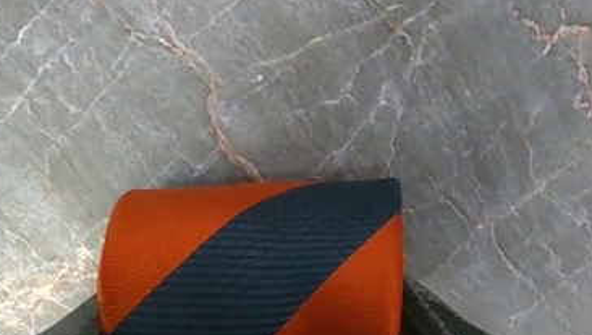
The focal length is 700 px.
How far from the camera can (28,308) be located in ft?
0.492

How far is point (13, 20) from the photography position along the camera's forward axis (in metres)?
0.135

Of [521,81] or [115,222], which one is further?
[521,81]

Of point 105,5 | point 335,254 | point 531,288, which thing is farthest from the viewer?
point 531,288

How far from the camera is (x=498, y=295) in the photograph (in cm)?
15.6

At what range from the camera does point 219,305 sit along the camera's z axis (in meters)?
0.109

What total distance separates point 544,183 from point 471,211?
1.6 centimetres

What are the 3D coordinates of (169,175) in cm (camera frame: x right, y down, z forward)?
(-2.6, 0.2, 14.4)

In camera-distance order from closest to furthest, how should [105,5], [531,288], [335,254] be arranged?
1. [335,254]
2. [105,5]
3. [531,288]

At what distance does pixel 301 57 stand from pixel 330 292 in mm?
51

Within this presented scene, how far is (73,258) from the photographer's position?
148 millimetres

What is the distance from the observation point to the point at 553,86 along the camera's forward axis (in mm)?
145

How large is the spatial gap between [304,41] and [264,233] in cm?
4.5

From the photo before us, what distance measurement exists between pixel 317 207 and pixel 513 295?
0.210ft

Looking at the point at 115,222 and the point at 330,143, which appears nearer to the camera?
the point at 115,222

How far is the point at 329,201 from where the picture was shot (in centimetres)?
11.7

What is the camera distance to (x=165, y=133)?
0.142m

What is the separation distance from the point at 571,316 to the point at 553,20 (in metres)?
0.066

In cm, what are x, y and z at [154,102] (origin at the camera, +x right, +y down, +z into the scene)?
(-2.9, -1.3, 14.0)

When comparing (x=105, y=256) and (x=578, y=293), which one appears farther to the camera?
(x=578, y=293)

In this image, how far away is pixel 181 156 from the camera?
0.143m

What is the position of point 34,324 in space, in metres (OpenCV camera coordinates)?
(-0.058, 0.035, 0.151)

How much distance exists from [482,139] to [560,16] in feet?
0.092
